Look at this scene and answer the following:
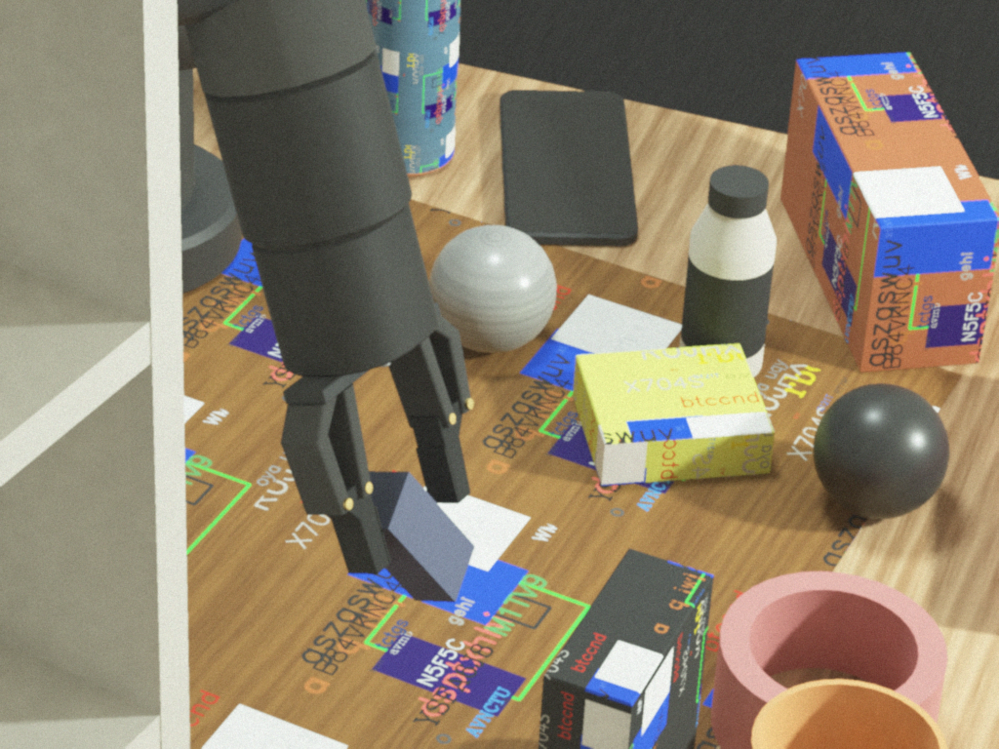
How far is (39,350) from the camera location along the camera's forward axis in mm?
1047

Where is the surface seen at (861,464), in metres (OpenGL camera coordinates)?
(0.175, -0.043, -1.546)

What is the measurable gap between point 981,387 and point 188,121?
43.9cm

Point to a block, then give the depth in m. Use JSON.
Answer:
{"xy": [419, 538], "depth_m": 1.318}

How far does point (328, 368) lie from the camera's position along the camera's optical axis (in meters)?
1.27

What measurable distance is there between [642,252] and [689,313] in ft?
0.38

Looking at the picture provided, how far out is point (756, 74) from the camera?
3.09m

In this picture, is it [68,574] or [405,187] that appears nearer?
[68,574]

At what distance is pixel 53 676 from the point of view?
118.3 centimetres

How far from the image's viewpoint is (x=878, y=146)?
5.542ft

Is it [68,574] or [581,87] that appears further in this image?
[581,87]

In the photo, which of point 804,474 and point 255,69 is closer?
point 255,69

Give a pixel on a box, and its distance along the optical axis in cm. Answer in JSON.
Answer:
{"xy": [889, 212], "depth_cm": 164.0}

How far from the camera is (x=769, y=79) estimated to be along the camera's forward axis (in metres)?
3.09

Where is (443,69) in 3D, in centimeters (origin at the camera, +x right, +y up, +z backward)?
(-3.1, 16.9, -177.6)

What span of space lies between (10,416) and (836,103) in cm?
79.5

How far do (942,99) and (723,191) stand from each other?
4.930 feet

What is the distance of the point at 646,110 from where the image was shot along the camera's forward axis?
6.177 ft

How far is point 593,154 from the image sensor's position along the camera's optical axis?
1826 mm
